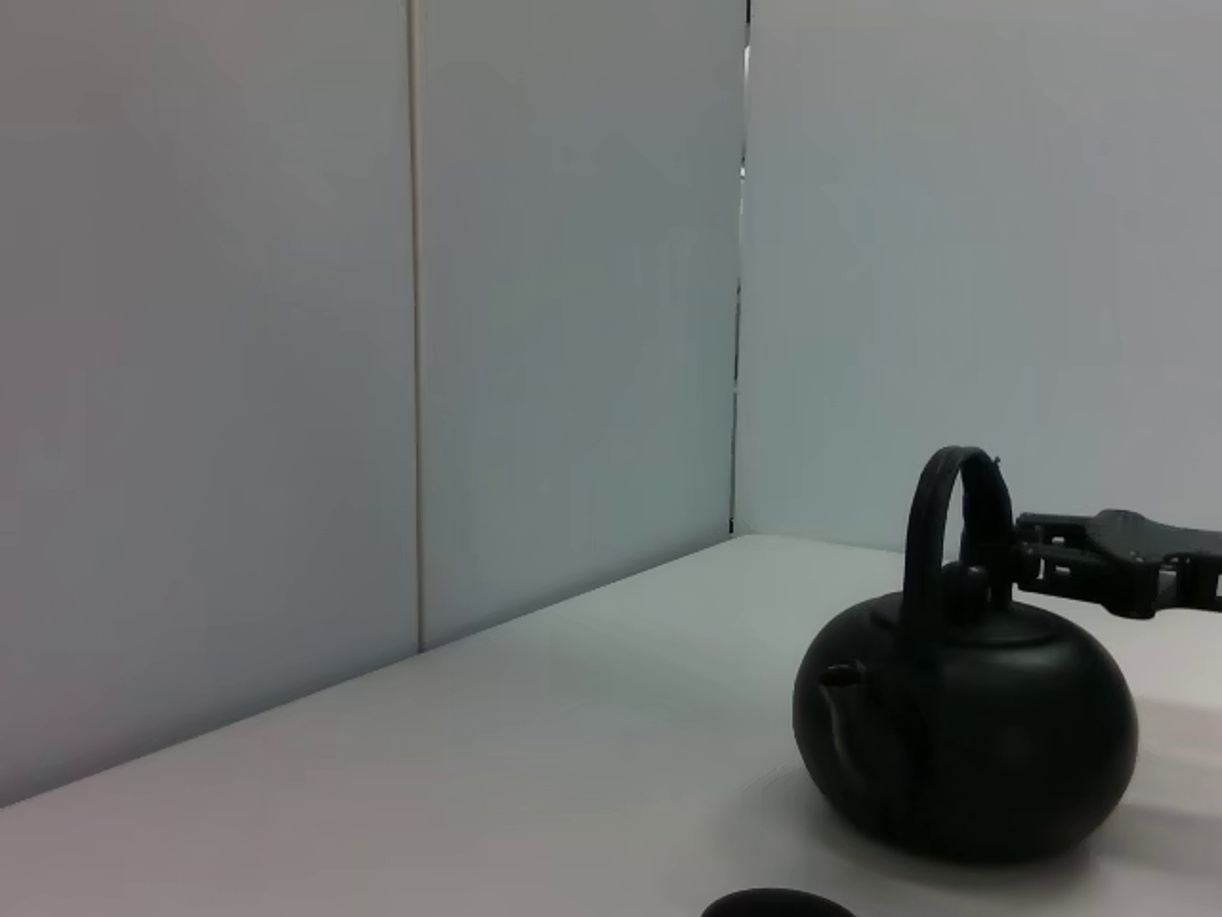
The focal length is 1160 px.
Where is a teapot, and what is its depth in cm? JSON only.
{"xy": [965, 736], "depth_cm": 42.5}
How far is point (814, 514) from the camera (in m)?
1.006
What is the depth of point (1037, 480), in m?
0.902
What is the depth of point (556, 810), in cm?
50.2
